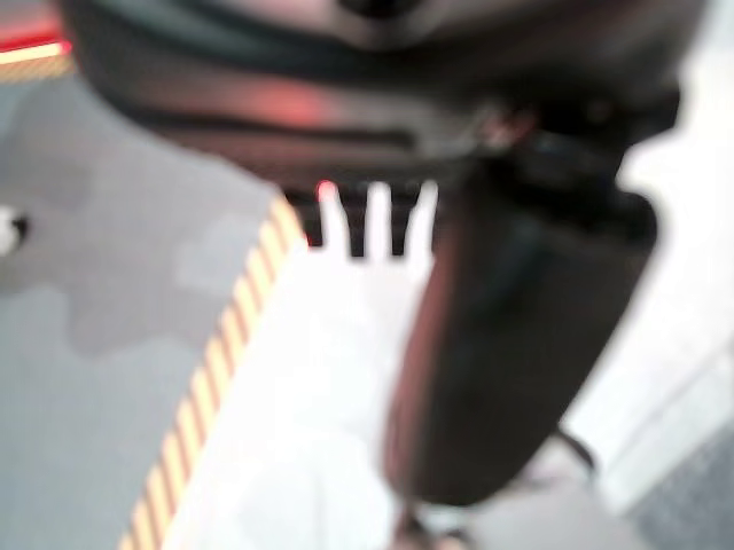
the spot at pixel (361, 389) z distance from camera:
48.3 cm.
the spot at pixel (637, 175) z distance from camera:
46.2 cm.
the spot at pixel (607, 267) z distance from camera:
5.2 cm.
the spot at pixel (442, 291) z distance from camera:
6.5 cm.
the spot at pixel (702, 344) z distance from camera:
39.9 cm.
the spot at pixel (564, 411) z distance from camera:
7.0 cm.
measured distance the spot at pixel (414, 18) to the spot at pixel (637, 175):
55.3 cm.
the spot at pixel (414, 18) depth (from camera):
3.8 cm.
